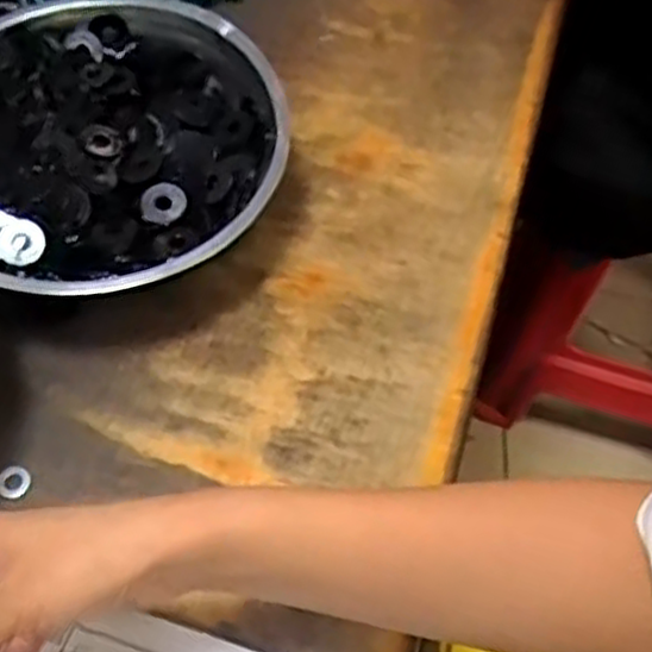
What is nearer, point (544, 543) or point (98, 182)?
point (544, 543)

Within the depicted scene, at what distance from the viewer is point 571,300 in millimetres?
1168

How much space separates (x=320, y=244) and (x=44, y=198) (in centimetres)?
19.0

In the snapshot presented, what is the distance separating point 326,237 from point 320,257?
19 mm

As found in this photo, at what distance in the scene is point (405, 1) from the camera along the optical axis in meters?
0.775

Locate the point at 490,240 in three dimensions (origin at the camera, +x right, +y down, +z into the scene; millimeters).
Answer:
(113, -58, 619)

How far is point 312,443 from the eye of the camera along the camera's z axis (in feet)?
1.720

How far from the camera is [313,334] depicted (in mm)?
570

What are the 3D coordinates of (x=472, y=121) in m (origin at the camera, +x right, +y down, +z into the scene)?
(0.113, -0.157, 0.696)

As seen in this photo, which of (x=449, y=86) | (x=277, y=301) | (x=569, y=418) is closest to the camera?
(x=277, y=301)

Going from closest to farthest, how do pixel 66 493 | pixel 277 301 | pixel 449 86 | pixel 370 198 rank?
pixel 66 493, pixel 277 301, pixel 370 198, pixel 449 86

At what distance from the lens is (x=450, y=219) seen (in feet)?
2.078

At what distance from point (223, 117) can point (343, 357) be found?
0.196 metres

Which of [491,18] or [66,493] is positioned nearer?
[66,493]

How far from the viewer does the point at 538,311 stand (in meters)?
1.196

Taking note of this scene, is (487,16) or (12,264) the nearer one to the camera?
(12,264)

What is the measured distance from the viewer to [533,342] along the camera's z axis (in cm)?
123.8

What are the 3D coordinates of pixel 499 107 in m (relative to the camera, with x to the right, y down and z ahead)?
(0.136, -0.171, 0.714)

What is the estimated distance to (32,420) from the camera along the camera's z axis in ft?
1.725

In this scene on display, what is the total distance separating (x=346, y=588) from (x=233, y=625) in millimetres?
105

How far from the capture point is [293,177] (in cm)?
64.7

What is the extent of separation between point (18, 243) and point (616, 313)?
1.189m

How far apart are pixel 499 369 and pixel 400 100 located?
2.171ft
